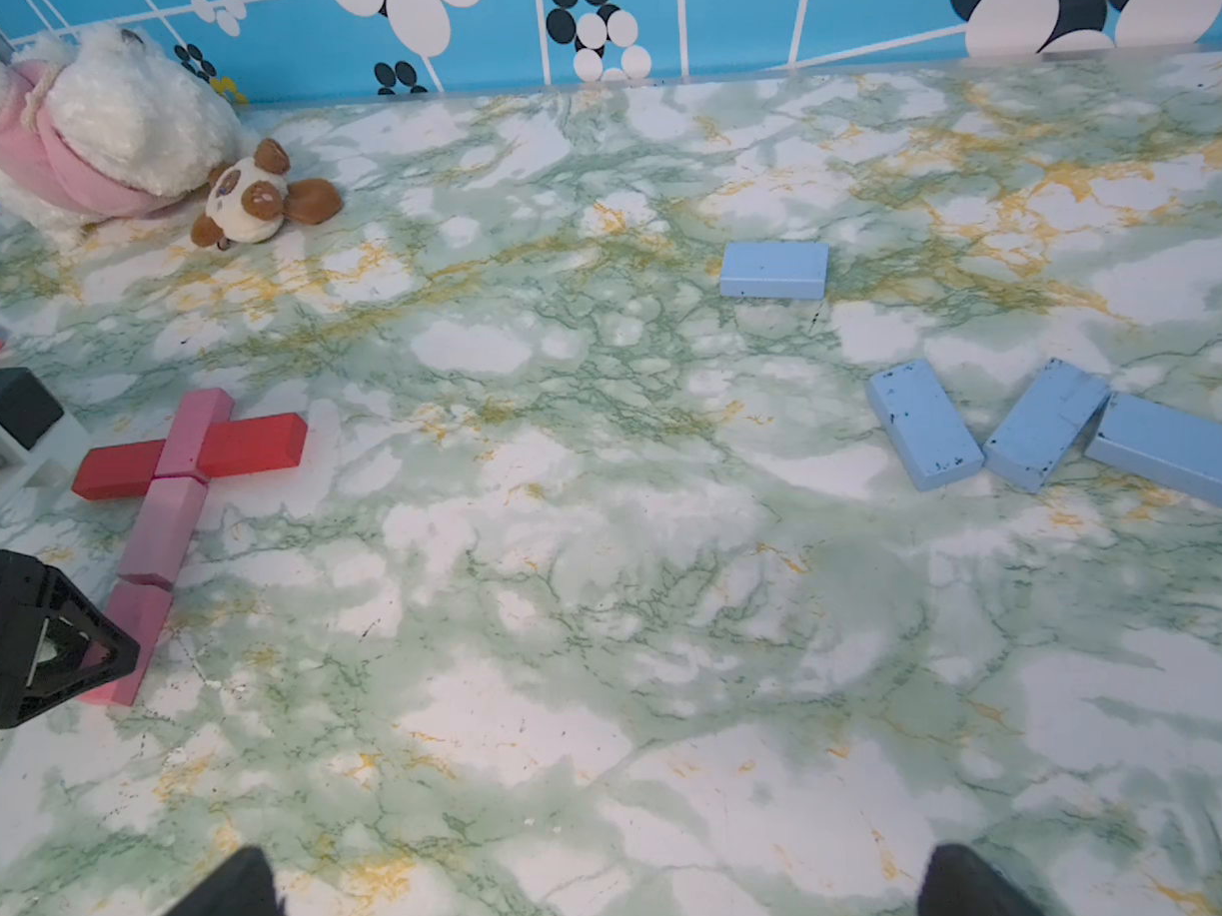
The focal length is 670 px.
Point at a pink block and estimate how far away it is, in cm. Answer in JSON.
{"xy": [176, 496], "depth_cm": 40.3}
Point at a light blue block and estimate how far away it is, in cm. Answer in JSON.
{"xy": [1195, 455], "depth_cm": 29.6}
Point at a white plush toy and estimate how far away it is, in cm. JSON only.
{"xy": [89, 134], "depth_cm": 46.4}
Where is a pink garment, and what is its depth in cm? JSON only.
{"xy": [29, 151], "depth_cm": 47.9}
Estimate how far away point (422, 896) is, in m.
0.284
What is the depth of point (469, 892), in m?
0.282
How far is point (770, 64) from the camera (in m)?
0.526
